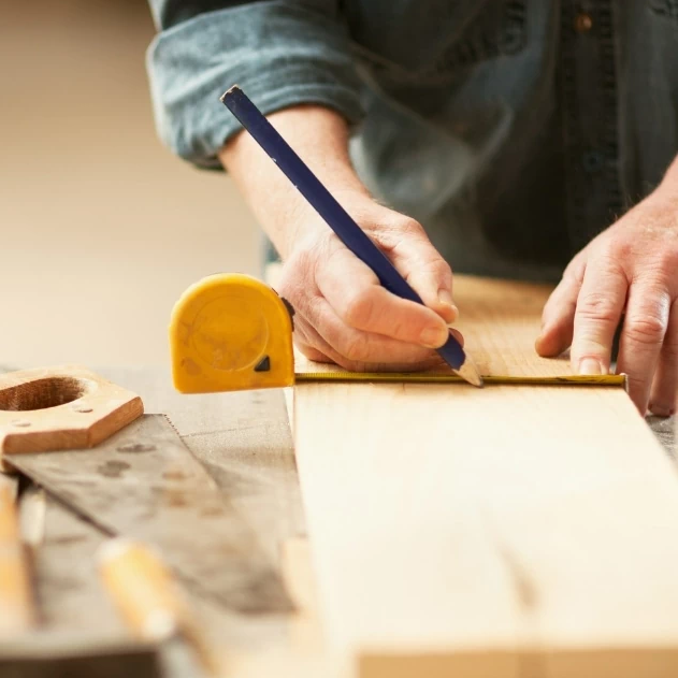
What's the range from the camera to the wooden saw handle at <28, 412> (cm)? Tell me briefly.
About 83.6 centimetres.
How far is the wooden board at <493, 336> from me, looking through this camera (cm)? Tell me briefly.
97.1 centimetres.
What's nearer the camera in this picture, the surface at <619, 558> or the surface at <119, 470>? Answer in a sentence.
The surface at <619, 558> is nearer the lens.
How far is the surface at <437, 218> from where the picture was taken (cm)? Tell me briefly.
Close to 119.1 centimetres.
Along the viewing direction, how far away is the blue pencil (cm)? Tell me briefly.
Somewhere near 87.4 centimetres.
